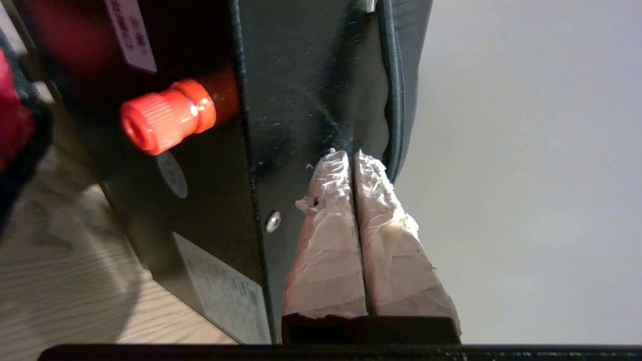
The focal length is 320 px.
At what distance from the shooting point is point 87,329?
0.685ft

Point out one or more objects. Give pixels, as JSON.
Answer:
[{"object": "red knob", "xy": [165, 115]}]

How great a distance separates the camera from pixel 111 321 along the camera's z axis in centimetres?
22.3

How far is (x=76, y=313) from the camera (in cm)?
20.3
